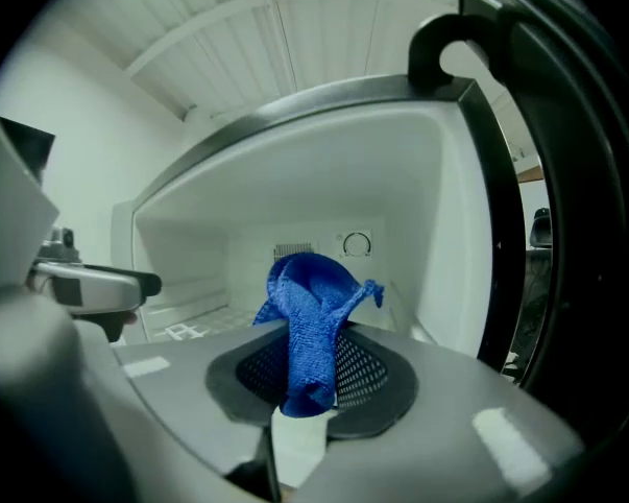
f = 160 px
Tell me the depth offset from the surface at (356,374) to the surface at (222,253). 27.1 cm
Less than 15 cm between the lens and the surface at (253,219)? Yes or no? no
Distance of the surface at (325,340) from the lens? 8.4 cm
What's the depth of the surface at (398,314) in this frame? 15.8 cm
